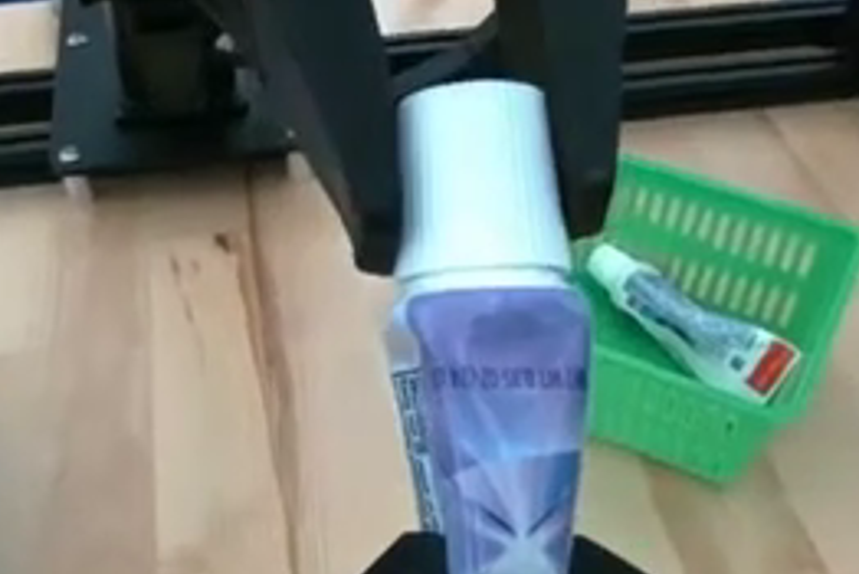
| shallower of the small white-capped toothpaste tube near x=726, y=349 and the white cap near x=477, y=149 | The white cap |
